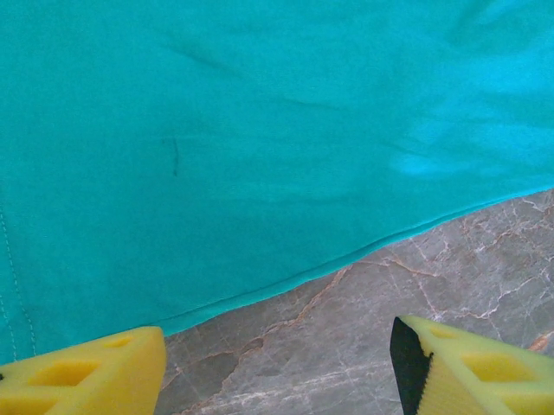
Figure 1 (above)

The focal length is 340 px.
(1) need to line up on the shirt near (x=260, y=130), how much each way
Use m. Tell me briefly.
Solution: 0.008 m left and 0.038 m up.
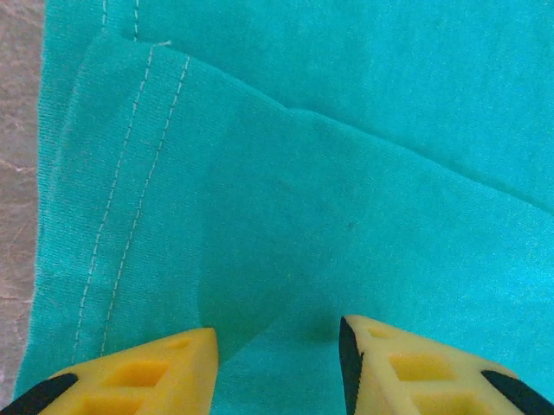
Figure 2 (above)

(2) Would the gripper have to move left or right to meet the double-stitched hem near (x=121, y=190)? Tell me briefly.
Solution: Easy: left.
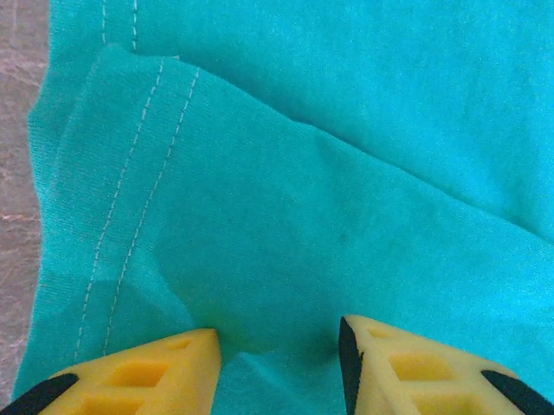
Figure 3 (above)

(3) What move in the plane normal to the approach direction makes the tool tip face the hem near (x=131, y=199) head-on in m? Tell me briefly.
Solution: Just 0.034 m left and 0.039 m up.
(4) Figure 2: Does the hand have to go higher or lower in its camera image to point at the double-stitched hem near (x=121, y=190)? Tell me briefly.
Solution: Shift up.
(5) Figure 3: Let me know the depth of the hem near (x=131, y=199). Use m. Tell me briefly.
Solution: About 0.080 m from the camera.
